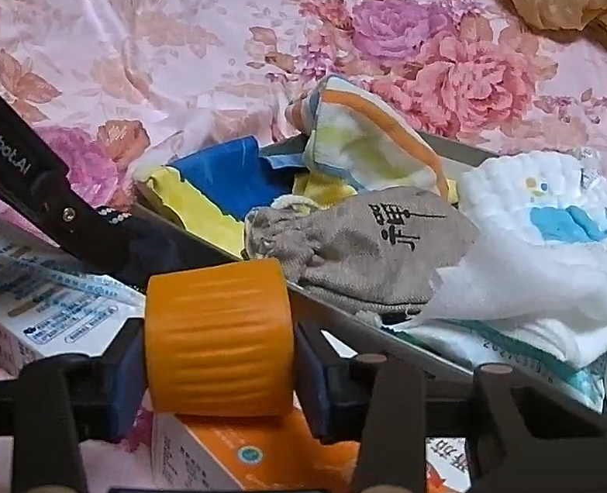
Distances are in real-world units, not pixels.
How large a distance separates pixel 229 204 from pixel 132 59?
23.1 centimetres

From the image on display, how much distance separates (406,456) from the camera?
7.0 cm

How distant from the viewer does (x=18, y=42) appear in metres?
0.39

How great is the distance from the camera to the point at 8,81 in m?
0.36

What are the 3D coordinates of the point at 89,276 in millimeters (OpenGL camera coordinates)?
(-86, -13, -223)

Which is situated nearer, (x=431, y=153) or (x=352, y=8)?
(x=431, y=153)

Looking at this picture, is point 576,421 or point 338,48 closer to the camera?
point 576,421

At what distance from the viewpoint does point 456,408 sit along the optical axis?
98 millimetres

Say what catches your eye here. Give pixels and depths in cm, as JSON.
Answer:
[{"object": "orange box", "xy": [236, 456], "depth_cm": 15.5}, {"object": "orange ribbed cylinder", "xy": [217, 339], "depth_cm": 13.6}]

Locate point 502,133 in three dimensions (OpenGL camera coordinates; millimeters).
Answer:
(202, 108, -545)

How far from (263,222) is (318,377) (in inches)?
6.53

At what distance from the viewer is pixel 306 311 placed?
0.752 feet

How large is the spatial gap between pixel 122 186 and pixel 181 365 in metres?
0.20

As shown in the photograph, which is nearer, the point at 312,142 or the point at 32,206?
the point at 32,206

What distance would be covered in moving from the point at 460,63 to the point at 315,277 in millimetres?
441

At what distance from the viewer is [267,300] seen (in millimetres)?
142

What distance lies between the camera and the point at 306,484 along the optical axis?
15.1 cm

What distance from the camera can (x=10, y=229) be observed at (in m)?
0.24
